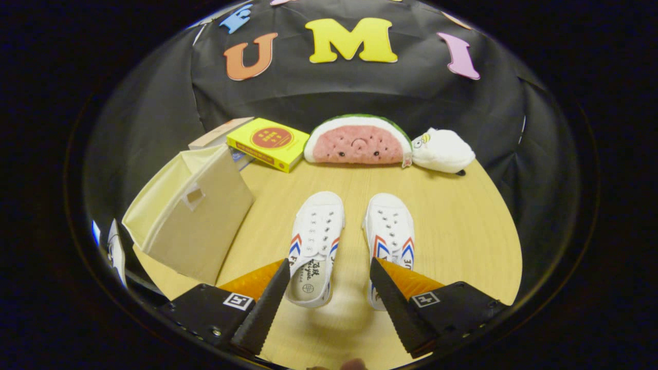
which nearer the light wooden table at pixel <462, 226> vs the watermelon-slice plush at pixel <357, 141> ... the light wooden table
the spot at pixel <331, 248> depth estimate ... 21.2 cm
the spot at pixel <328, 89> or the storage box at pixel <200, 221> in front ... the storage box at pixel <200, 221>
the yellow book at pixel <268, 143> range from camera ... 45.7 cm
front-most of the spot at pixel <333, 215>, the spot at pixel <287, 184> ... the spot at pixel <333, 215>
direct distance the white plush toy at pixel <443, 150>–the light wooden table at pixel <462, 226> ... 21.9 cm
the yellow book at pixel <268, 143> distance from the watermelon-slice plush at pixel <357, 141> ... 26.4 cm
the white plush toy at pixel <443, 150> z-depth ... 34.1 cm
